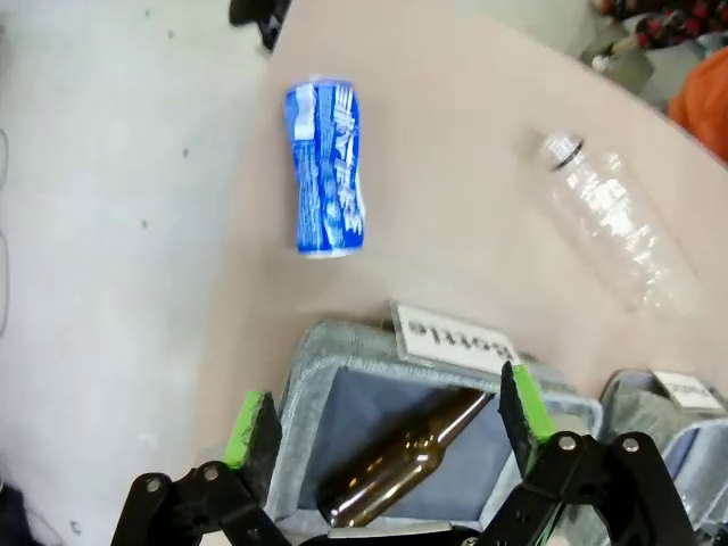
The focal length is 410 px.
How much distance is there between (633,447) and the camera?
0.276 feet

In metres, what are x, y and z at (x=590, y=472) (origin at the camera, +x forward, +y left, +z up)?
(0.086, -0.058, -0.049)

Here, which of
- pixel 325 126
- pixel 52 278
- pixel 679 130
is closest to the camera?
pixel 325 126

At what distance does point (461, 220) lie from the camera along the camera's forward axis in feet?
1.159

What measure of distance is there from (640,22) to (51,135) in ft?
6.710

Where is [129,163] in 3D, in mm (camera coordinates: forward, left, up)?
(1088, 721, 355)

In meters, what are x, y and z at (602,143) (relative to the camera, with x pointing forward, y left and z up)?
(0.366, -0.248, 0.141)

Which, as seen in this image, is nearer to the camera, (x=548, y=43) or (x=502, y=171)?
(x=502, y=171)

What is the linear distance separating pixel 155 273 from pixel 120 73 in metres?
0.663

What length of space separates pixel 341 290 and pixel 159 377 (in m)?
1.098

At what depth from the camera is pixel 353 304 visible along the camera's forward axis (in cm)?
34.8

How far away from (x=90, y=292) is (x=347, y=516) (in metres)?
1.179

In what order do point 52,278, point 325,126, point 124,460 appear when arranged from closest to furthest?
point 325,126, point 52,278, point 124,460

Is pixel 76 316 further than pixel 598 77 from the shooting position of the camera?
Yes

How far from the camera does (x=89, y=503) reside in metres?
1.189

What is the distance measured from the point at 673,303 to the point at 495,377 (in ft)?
1.024

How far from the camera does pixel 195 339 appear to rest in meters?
1.191

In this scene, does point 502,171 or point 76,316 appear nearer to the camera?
point 502,171

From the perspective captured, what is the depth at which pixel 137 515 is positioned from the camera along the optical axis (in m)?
0.077

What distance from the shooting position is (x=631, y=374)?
0.411m

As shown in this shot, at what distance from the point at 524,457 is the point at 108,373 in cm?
140.0

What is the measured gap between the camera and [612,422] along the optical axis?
0.380 meters

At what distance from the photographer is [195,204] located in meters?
1.143
